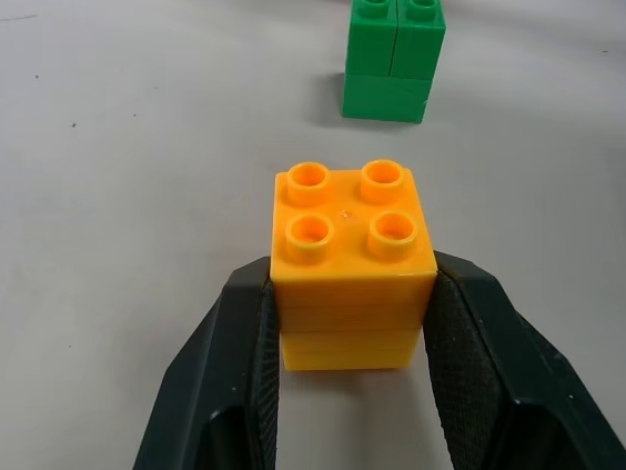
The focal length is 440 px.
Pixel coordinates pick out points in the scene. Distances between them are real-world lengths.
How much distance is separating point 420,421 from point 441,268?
0.034 metres

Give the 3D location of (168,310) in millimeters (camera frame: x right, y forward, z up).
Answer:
(-37, 110, -19)

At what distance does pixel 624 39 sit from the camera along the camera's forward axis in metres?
0.207

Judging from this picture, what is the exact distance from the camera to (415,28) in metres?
0.139

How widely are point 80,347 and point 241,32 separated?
0.501 ft

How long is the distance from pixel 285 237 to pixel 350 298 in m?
0.018

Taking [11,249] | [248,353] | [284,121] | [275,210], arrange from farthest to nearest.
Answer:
[284,121] → [11,249] → [275,210] → [248,353]

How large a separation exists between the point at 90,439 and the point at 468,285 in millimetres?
85

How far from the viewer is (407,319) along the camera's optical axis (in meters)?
0.093

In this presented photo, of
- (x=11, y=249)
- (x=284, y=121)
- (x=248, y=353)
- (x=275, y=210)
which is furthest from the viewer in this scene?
(x=284, y=121)

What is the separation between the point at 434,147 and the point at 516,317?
0.326ft

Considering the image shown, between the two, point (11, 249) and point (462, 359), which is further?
point (11, 249)

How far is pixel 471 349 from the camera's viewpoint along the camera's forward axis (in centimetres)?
6.8

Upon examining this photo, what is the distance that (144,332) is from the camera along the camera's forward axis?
107 millimetres

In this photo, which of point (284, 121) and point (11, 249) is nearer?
point (11, 249)

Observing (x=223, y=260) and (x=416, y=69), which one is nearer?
(x=223, y=260)

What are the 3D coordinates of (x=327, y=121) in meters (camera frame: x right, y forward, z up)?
(0.006, 0.164, 0.042)

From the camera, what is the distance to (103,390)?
9.9cm

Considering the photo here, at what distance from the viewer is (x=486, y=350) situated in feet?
0.208

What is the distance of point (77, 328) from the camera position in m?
0.108

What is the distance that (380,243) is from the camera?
8.2 centimetres

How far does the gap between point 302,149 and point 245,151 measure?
20 mm

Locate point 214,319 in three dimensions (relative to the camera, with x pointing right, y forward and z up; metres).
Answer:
(-0.017, 0.074, -0.014)
